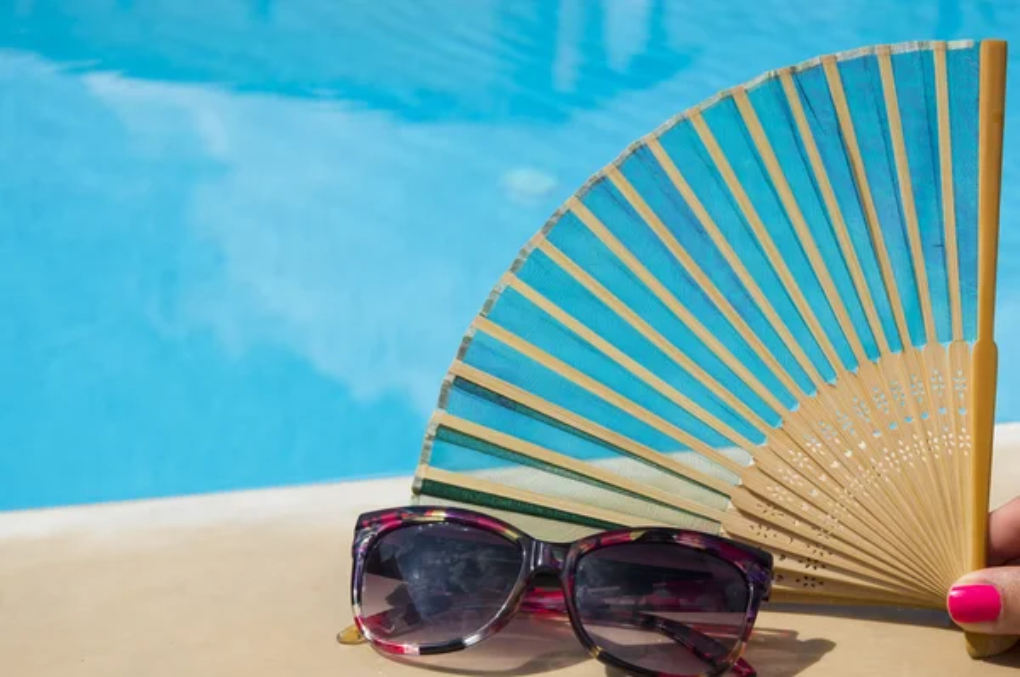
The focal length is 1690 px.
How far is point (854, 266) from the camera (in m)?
0.569
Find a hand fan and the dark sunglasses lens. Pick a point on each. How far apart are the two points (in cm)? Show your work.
Hand fan: at (760, 332), depth ≈ 58.0 cm
Dark sunglasses lens: at (437, 582), depth ≈ 56.5 cm
Gap in the image plane ≈ 13.8 cm
Depth gap = 58.0 - 56.5 = 1.5 cm
Distance = sqrt(gap in the image plane^2 + depth gap^2) = sqrt(13.8^2 + 1.5^2) = 13.9 cm
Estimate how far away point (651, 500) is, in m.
0.588
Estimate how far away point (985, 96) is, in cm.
54.4
